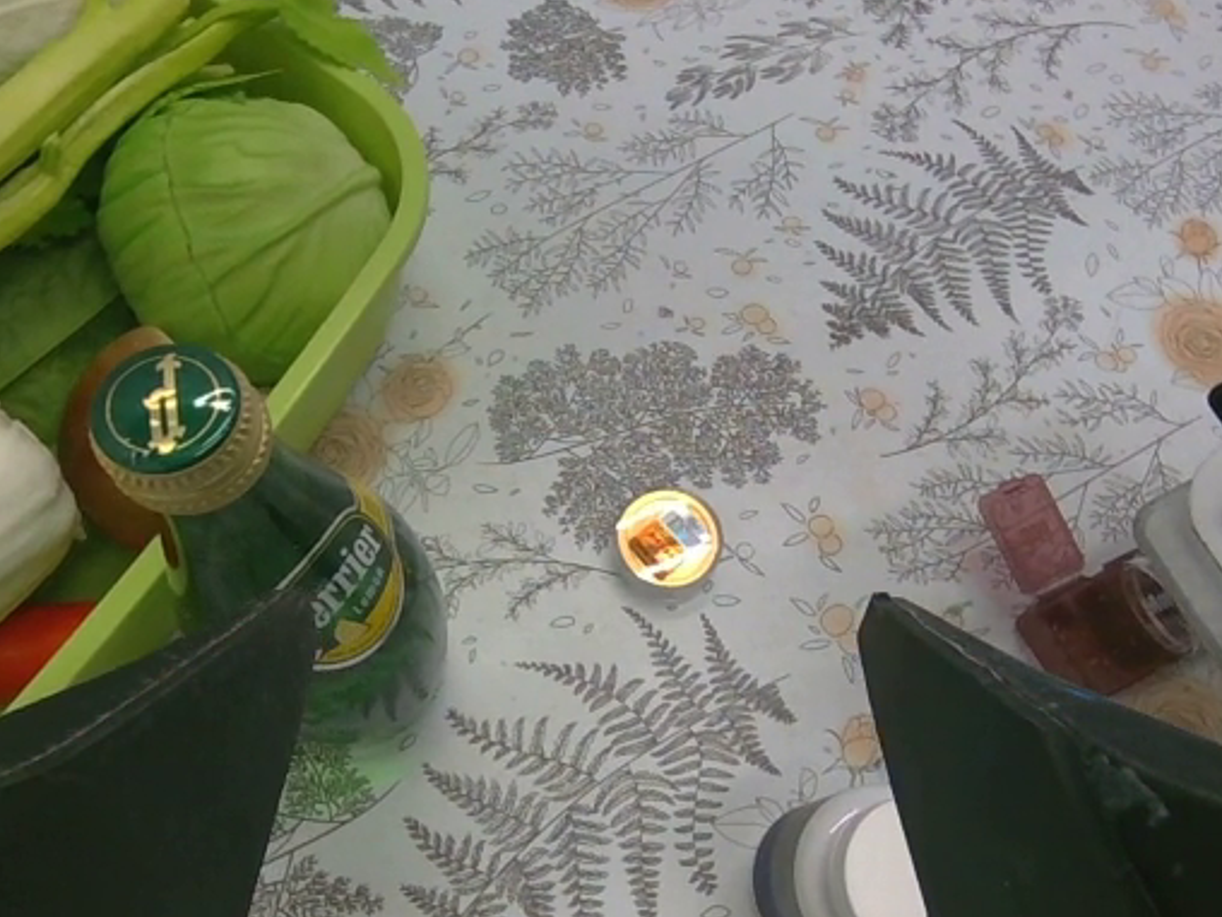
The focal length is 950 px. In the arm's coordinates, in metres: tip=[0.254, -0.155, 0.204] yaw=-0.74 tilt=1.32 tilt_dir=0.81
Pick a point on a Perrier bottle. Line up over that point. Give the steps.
Perrier bottle: at (260, 518)
Where the gripper would land: (550, 791)
Gap right in the image ≈ -0.064 m
Gap up in the image ≈ 0.031 m
Image right, in the arm's axes = (cos(yaw), sin(yaw)) = (cos(-0.74), sin(-0.74)) = (0.738, -0.674)
Image up, in the arm's axes = (-sin(yaw), cos(yaw)) = (0.674, 0.738)
Move = gap right × image right + gap up × image up = -0.064 × (0.738, -0.674) + 0.031 × (0.674, 0.738) = (-0.026, 0.066) m
Goal = tip + move = (0.254, -0.155) + (-0.026, 0.066) = (0.228, -0.089) m
Length of the move = √((-0.026)² + 0.066²) = 0.071 m
Lined up already (within 0.02 m)? 0.071 ≥ 0.02, so no
